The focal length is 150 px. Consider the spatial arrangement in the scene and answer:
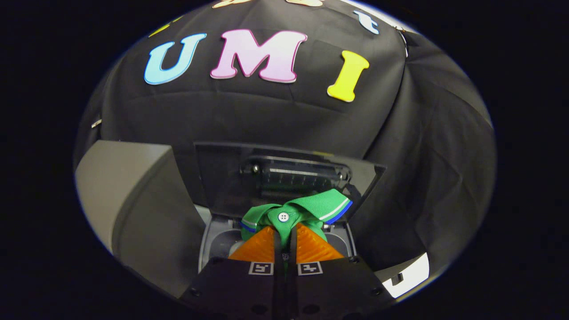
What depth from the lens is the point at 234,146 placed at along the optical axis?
8.11 inches

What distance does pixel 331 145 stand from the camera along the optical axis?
71.6 cm

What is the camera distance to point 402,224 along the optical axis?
546mm

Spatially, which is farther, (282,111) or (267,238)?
(282,111)

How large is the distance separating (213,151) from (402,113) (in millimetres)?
866

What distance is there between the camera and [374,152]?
749 millimetres

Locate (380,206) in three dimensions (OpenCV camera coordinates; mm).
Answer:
(554, 276, 701)

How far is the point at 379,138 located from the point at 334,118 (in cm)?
33.6

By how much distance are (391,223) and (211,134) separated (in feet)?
3.56

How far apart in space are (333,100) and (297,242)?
652 millimetres

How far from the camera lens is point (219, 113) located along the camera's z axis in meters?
0.53

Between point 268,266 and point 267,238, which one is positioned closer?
point 268,266

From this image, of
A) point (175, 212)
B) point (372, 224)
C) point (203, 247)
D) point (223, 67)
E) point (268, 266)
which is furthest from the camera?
point (372, 224)

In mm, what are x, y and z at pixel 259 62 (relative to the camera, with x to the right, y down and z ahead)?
(-109, -465, 423)

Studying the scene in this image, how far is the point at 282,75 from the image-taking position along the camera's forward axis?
0.47 metres

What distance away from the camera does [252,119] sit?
57.6 centimetres

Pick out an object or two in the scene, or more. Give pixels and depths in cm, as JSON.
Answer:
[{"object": "grey washing machine", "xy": [209, 242], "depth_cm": 25.8}]

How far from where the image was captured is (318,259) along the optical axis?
0.08 m
